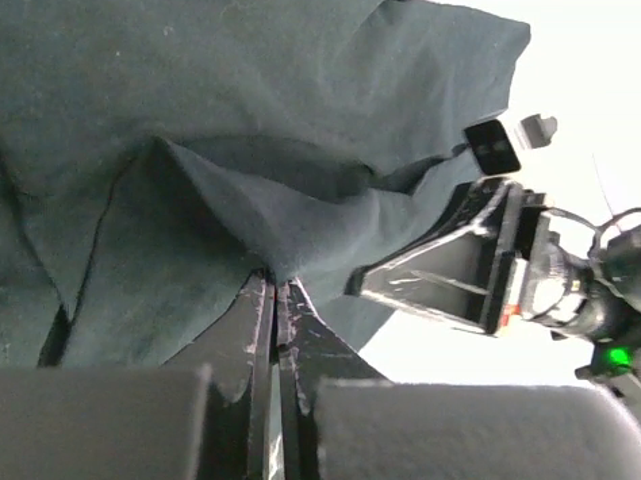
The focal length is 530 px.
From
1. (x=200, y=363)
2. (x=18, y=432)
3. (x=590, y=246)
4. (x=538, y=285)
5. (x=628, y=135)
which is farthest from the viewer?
(x=628, y=135)

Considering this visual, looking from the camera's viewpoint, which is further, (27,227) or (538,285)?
(538,285)

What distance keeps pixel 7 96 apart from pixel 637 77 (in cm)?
78.3

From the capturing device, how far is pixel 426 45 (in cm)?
35.5

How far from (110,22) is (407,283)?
234 millimetres

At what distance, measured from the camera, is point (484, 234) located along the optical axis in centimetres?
34.1

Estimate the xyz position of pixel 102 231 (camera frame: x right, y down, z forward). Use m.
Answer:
(-0.069, -0.002, 0.162)

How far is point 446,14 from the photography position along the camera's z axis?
376 mm

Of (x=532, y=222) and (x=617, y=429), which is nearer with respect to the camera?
(x=617, y=429)

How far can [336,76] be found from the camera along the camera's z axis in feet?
0.880

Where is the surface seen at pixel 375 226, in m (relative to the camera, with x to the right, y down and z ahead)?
(0.033, -0.009, 0.327)

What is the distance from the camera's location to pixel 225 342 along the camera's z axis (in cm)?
9.0

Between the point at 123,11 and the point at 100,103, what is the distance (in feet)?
0.090

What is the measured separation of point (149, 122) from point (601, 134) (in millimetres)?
732

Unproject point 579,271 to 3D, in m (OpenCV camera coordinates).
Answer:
(0.173, 0.021, 0.366)

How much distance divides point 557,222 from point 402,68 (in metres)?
0.151

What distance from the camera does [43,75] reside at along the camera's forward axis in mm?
127

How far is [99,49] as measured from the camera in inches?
5.53

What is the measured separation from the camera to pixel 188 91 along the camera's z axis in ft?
0.582

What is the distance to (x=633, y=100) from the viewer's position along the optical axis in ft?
2.341

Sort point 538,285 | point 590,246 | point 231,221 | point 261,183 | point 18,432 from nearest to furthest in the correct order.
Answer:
point 18,432
point 231,221
point 261,183
point 538,285
point 590,246

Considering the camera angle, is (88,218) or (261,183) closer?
(88,218)

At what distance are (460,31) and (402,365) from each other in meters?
0.356
